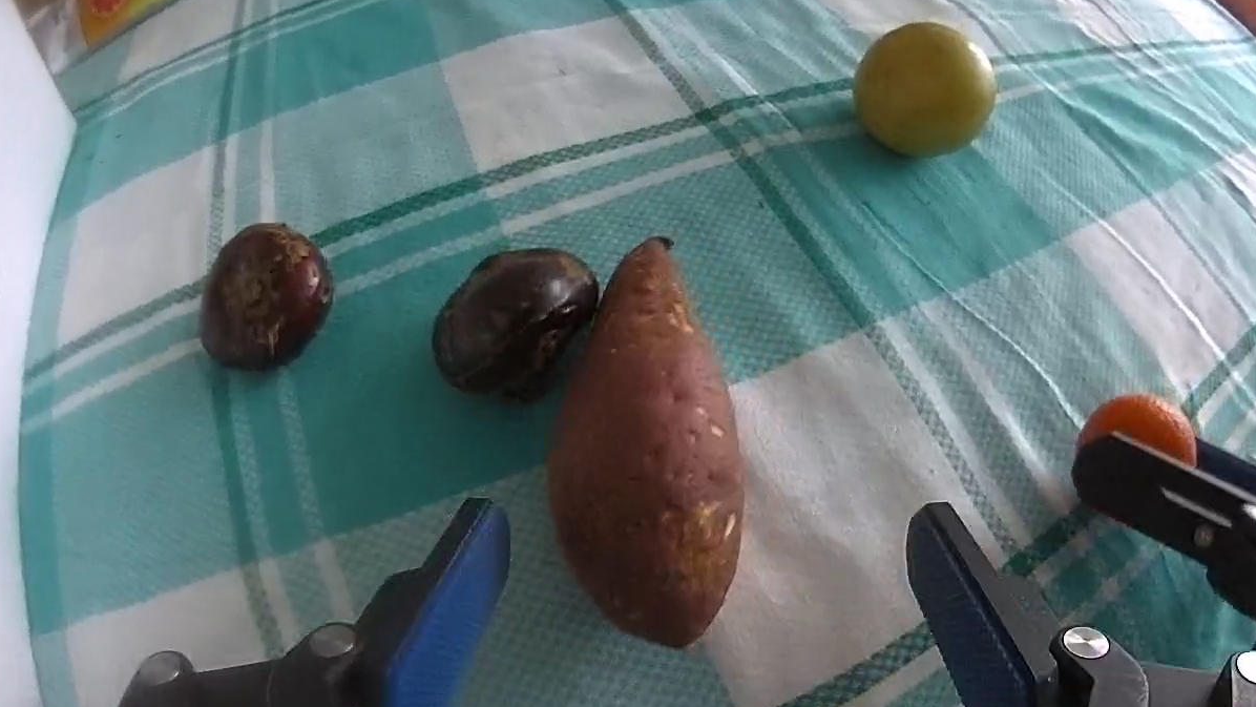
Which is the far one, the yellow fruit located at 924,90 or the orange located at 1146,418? yellow fruit
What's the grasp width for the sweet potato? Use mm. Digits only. 37
